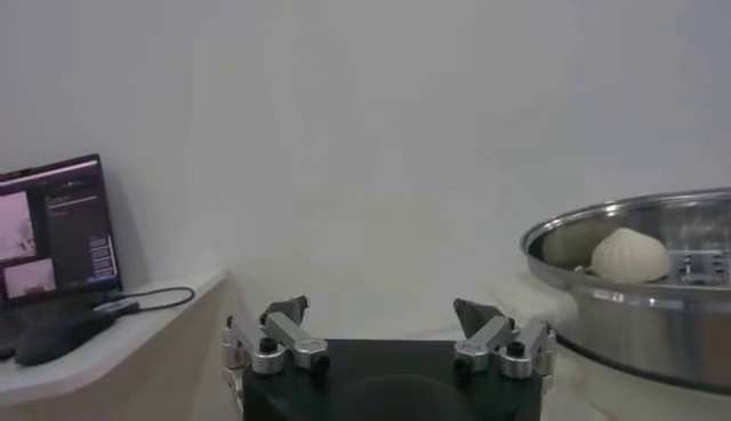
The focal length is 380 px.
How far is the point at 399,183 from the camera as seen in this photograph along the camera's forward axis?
2.207 ft

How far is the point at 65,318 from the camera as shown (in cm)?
47.4

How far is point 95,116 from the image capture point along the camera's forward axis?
709 mm

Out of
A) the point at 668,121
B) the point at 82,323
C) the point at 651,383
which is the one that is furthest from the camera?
the point at 668,121

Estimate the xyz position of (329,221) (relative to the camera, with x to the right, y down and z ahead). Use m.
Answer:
(-0.069, 0.017, 0.690)

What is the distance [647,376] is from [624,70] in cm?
53.8

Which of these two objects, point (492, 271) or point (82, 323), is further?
point (492, 271)

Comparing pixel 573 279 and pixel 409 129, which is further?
pixel 409 129

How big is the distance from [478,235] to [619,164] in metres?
0.264

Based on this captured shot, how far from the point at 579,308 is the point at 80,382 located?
0.491 metres

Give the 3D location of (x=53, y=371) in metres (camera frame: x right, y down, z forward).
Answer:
(-0.342, 0.173, 0.405)

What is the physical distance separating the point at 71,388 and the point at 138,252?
15.25 inches

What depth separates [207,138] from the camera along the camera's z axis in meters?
0.694

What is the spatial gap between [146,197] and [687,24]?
0.976m

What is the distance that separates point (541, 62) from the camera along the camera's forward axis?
0.629 metres

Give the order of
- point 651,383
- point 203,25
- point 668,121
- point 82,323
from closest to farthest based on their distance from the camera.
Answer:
point 651,383 → point 82,323 → point 668,121 → point 203,25

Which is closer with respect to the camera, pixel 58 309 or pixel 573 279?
pixel 573 279

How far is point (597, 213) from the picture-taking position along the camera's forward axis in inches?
19.17

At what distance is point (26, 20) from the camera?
0.702m

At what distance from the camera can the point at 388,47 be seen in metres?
0.651

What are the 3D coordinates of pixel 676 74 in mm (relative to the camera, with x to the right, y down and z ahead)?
(503, -222, 604)

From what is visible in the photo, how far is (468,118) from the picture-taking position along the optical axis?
0.650m

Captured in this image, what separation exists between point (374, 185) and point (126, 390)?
0.663 meters
